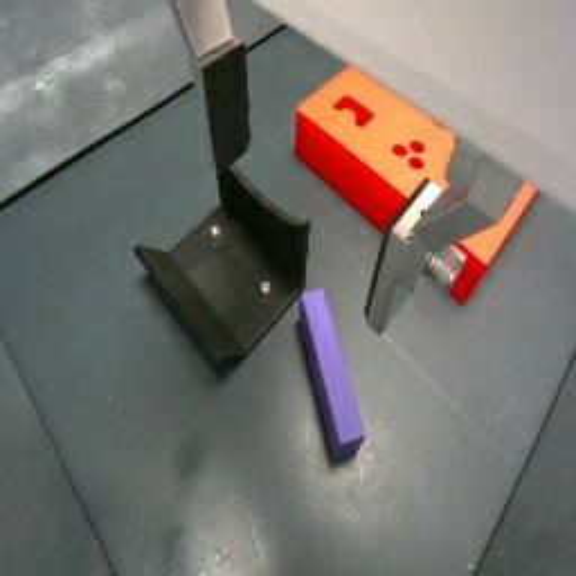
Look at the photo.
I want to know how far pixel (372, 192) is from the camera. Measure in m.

Looks like 0.360m.

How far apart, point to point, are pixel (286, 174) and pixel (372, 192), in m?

About 0.106m.

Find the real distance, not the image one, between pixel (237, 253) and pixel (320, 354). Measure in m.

That's roughly 0.125m.

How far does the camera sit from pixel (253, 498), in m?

0.262m from the camera.

